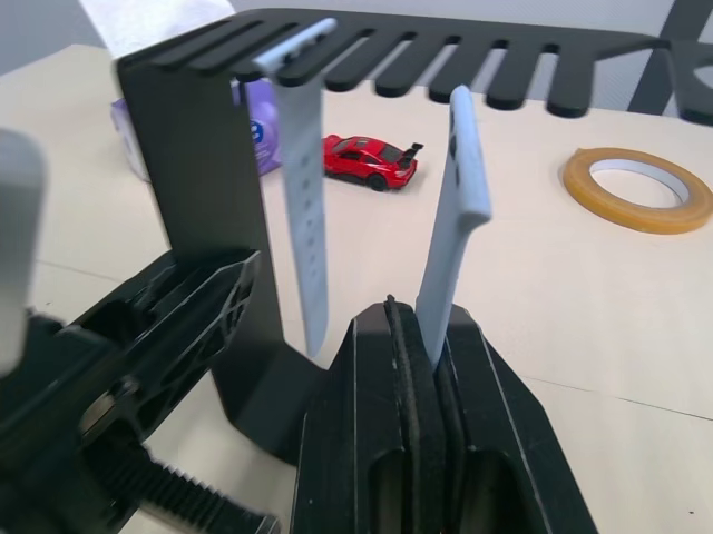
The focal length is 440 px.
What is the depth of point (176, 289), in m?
0.113
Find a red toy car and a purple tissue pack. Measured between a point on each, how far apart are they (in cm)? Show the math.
Red toy car: at (362, 160), depth: about 35.1 cm
Purple tissue pack: at (265, 121), depth: about 33.4 cm
Gap in the image plane: about 7.9 cm
Depth gap = 35.1 - 33.4 = 1.7 cm
Total distance = sqrt(gap in the image plane^2 + depth gap^2) = sqrt(7.9^2 + 1.7^2) = 8.1 cm
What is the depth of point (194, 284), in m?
0.117
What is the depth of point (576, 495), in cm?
5.4
